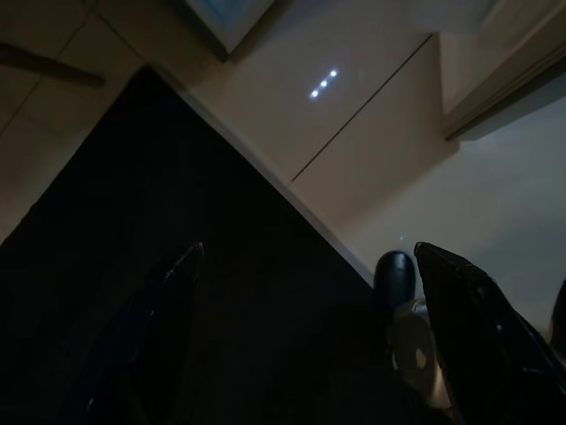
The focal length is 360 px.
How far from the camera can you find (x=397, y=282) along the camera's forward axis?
0.61m

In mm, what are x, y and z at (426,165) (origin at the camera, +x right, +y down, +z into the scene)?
(253, -83, 622)

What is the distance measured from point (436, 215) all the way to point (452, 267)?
581mm

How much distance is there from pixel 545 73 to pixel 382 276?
0.41 meters

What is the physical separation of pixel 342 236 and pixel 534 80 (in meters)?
0.40

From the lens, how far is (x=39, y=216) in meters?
0.78

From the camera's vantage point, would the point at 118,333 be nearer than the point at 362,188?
Yes

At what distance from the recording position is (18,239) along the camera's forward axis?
2.602 feet

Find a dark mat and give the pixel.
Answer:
(97, 243)

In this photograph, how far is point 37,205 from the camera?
0.79m

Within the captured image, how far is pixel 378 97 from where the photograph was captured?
0.63 m

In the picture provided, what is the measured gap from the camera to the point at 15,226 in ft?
2.61

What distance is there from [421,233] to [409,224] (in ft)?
0.09

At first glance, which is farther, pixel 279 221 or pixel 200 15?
pixel 279 221

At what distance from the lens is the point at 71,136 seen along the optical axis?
0.77 meters

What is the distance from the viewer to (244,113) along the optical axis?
673 mm

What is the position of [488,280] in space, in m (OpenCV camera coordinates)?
(0.047, 0.016, 0.081)
